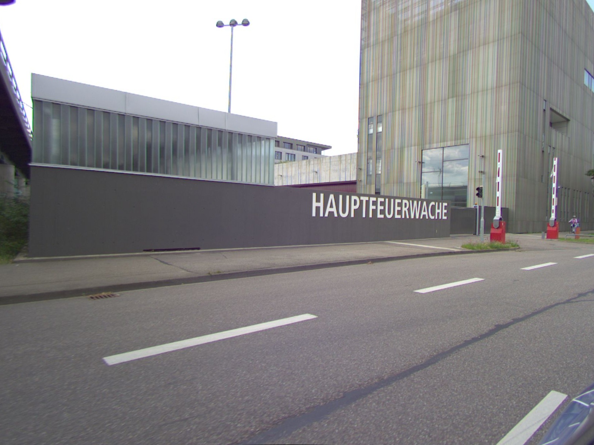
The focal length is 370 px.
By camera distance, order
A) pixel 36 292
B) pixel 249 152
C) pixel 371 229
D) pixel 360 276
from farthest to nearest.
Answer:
pixel 371 229 → pixel 249 152 → pixel 360 276 → pixel 36 292

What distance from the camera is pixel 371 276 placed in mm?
9500

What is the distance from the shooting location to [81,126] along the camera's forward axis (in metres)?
10.4

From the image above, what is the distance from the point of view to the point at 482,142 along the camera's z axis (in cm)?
3424

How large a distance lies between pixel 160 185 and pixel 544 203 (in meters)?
37.5

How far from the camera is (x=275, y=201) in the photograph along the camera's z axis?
15065mm

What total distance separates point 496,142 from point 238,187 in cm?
2848

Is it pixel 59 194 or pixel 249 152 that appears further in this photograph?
pixel 249 152

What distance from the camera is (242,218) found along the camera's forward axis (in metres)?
14.0

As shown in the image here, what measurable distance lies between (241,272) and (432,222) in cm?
1699

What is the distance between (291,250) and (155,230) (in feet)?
16.4

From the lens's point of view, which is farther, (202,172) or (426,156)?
(426,156)

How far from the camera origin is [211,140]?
13125mm

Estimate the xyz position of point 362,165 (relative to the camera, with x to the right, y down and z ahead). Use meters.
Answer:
(7.98, -6.70, 44.85)

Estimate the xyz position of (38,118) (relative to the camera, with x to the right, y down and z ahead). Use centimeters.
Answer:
(-702, -271, 980)

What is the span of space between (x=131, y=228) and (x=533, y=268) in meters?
12.5

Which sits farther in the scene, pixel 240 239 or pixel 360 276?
pixel 240 239

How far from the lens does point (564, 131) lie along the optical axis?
4248 cm

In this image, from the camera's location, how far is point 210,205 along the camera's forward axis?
43.2ft

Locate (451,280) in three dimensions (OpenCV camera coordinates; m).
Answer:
(3.76, 1.36, 9.11)

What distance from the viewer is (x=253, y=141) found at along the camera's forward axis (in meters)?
14.3

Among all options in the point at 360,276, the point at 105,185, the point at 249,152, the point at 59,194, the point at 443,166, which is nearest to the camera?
the point at 360,276

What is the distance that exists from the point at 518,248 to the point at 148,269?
17.7m
